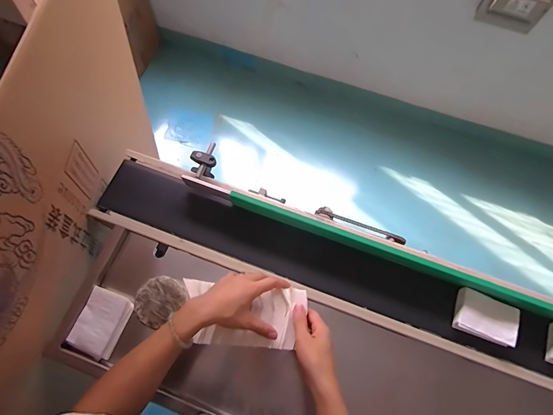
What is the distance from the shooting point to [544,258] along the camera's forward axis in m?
1.620

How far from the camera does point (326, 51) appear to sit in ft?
6.011

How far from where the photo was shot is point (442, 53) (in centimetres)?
162.7

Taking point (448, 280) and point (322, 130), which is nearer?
point (448, 280)

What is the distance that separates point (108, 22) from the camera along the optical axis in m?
0.664

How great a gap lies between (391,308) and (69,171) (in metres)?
0.683

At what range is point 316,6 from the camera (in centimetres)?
169.8

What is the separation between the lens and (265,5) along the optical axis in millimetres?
1736

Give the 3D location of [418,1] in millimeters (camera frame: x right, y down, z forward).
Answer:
(694, -1007, 1552)

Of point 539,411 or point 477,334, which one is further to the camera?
point 539,411

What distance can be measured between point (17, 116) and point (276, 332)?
19.06 inches

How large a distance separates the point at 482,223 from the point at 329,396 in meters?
1.634

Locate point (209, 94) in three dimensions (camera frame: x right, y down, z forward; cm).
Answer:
(-43.3, -72.8, 205.3)

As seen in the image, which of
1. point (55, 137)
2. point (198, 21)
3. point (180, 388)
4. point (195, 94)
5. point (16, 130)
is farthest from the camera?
point (195, 94)

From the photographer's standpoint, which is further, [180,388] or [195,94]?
[195,94]

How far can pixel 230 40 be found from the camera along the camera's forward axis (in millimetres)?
1876

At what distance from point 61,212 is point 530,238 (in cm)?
199.5

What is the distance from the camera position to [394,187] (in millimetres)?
1777

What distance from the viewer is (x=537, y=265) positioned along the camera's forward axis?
63.96 inches

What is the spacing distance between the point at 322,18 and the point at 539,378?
1.781m

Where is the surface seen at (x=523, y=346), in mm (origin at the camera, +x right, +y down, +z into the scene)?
(466, 261, 599)

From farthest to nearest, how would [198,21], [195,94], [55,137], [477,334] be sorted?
[195,94] → [198,21] → [477,334] → [55,137]

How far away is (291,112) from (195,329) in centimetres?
182.4
